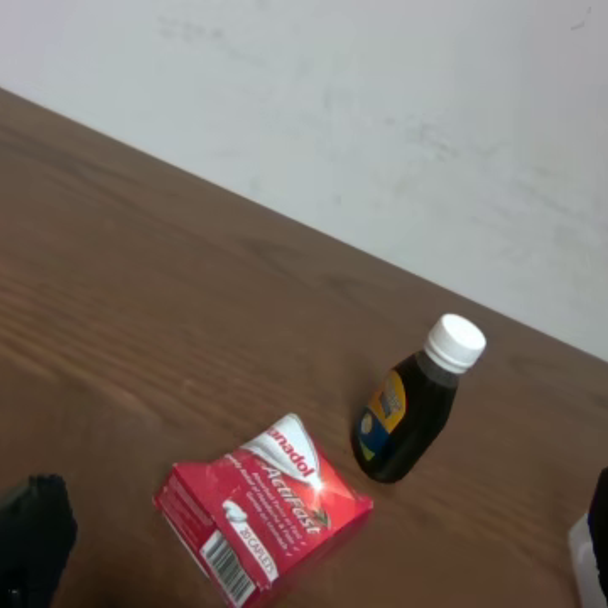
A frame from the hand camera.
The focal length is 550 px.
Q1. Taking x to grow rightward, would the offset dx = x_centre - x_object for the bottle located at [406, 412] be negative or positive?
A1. Negative.

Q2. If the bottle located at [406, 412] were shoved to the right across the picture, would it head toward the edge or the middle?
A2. The edge.

